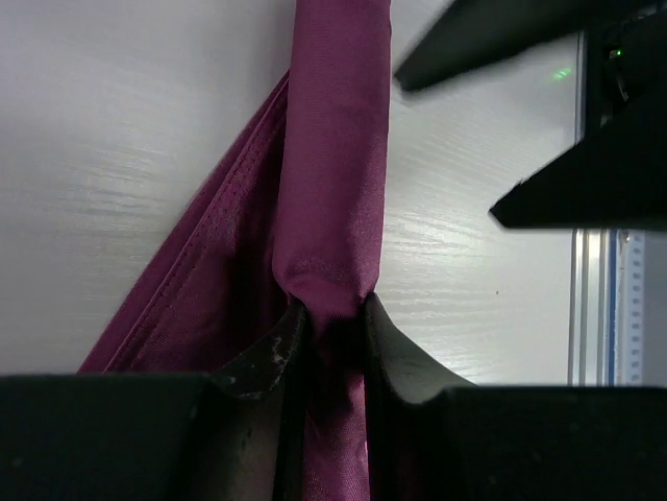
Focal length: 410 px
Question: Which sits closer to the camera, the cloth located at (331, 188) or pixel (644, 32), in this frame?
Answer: cloth located at (331, 188)

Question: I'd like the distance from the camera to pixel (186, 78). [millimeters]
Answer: 130

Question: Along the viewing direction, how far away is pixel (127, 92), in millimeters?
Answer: 120

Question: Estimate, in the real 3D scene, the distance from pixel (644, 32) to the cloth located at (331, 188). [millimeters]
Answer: 297

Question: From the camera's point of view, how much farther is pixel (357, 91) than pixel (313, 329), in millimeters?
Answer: 28

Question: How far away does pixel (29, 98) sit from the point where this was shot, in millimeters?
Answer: 106

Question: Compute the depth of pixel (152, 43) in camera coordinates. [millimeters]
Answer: 124

